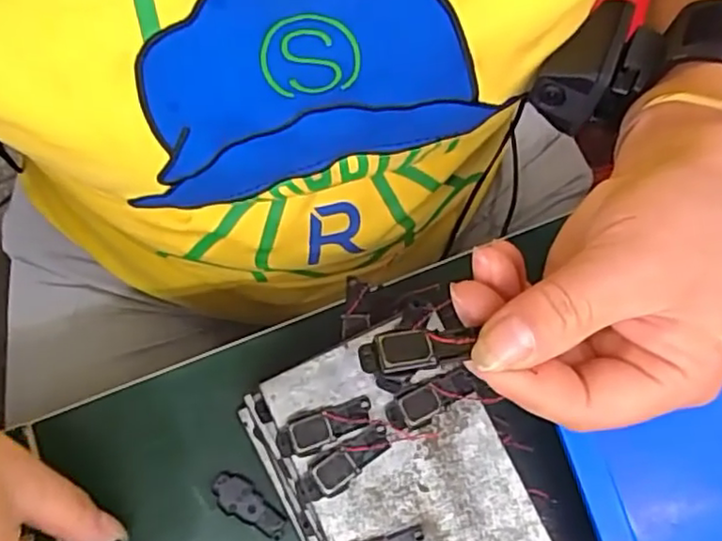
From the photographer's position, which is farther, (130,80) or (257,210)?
(257,210)

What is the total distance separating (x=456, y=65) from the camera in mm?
257

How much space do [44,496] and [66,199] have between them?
27.0 cm

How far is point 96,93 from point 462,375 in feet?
0.585

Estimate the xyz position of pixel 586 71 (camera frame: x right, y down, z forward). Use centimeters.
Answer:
(9.3, -8.2, 27.2)

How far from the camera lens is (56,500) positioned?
271mm

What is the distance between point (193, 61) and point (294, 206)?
10.9 cm

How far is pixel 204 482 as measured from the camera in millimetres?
310

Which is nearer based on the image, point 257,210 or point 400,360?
point 400,360

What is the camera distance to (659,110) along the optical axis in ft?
0.833

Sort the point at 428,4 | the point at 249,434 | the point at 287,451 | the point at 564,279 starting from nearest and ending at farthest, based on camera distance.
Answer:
the point at 564,279 < the point at 428,4 < the point at 287,451 < the point at 249,434

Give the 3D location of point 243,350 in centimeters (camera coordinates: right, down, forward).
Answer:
(-5.8, 4.0, 32.9)

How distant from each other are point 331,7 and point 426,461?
7.06 inches

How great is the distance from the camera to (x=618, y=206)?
0.208 metres

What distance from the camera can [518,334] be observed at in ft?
0.642

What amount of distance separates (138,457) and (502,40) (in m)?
0.245

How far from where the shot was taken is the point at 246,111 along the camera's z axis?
0.858 ft

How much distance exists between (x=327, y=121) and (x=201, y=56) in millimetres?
55

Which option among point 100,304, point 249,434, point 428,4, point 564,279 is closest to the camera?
point 564,279

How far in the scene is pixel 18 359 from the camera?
52.1 centimetres

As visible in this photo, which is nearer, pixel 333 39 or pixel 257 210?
pixel 333 39

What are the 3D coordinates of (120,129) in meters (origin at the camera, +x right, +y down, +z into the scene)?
(-0.094, -0.055, 0.258)

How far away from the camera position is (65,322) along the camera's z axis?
494mm
